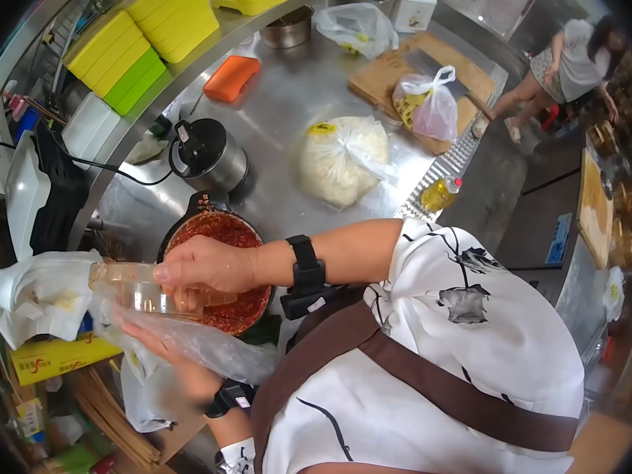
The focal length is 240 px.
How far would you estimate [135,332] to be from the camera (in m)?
0.235

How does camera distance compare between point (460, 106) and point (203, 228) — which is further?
point (460, 106)

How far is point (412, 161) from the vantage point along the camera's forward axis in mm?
576

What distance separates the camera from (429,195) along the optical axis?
135.5cm

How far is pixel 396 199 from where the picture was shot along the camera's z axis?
0.579 m

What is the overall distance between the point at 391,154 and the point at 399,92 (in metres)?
0.174

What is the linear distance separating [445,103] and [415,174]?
0.679ft

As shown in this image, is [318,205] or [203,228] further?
[318,205]

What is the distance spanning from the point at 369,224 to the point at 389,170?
0.213 meters

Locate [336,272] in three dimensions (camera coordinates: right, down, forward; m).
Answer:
(0.024, 0.042, 0.283)

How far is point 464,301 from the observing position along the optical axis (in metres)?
0.147

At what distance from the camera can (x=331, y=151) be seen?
0.502 m

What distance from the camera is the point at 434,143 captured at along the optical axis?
0.553m

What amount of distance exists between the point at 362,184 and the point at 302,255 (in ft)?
0.971

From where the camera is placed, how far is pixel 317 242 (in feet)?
0.908

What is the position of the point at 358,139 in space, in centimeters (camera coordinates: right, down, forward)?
(8.9, -20.9, 48.5)

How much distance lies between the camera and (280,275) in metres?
0.263

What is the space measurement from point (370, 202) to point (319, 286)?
0.328 meters

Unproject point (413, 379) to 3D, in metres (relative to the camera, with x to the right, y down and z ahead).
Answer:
(0.065, 0.096, 0.134)

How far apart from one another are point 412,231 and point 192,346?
0.295m
